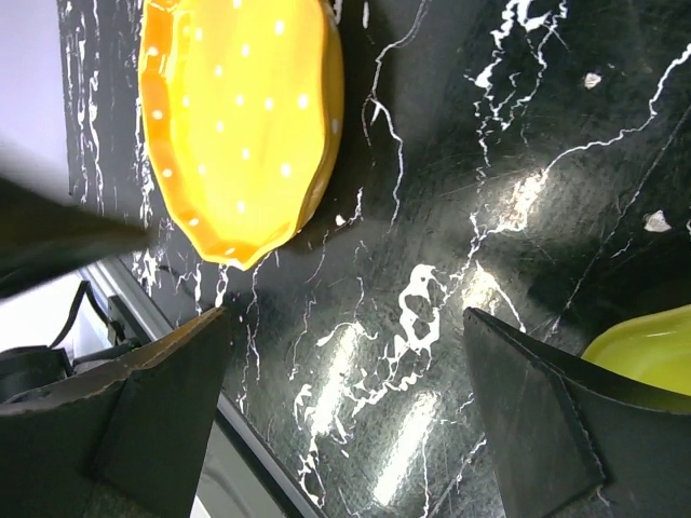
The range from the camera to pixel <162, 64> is 11.5 inches.
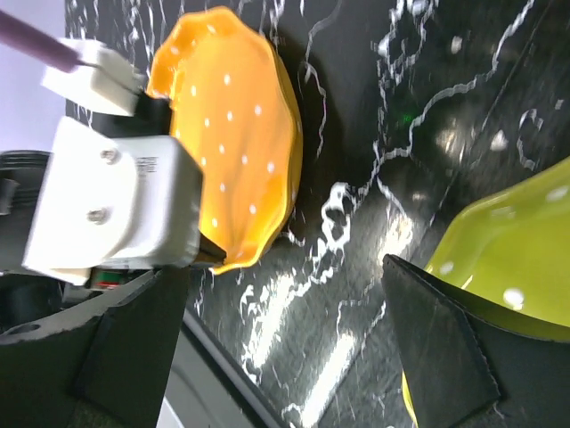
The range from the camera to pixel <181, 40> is 10.6 inches.
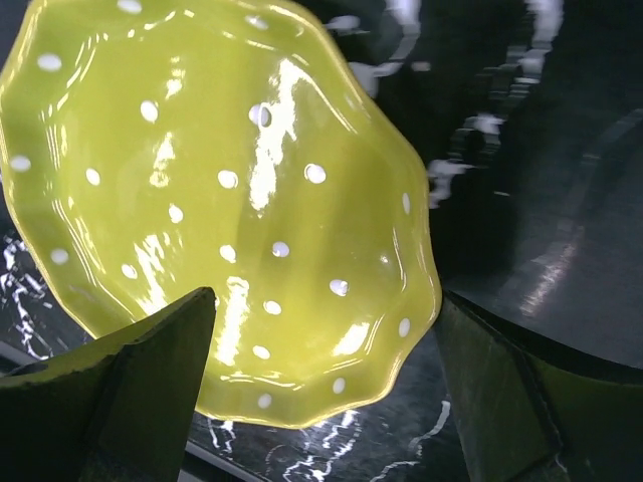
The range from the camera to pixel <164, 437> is 4.1 inches.
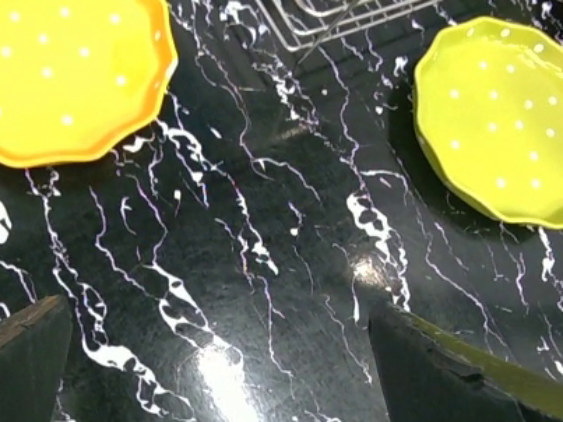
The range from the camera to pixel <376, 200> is 17.3 inches.
